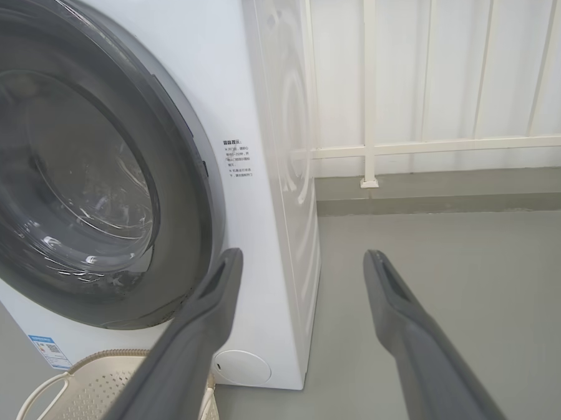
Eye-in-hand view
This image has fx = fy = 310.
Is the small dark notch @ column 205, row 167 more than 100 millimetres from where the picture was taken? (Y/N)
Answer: Y
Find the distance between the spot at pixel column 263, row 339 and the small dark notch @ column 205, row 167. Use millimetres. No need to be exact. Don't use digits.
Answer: three hundred sixteen millimetres
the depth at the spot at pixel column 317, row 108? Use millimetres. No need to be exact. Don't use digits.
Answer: one thousand one hundred ninety-four millimetres
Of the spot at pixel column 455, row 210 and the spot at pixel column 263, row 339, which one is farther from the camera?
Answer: the spot at pixel column 455, row 210
